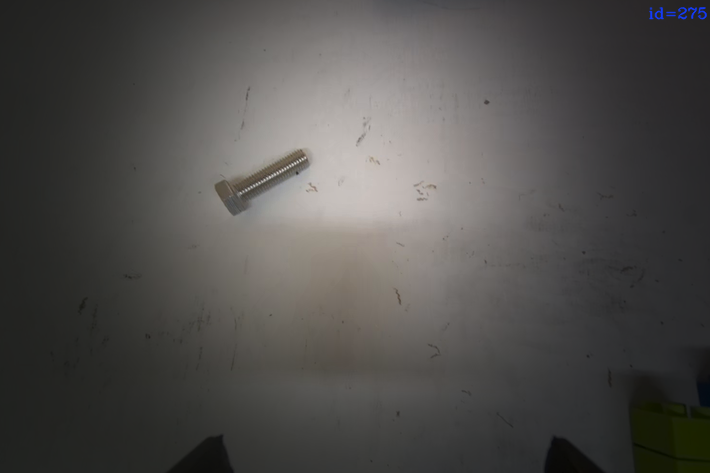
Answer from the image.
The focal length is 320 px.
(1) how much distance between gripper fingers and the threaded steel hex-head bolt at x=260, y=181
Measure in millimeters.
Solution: 194 mm
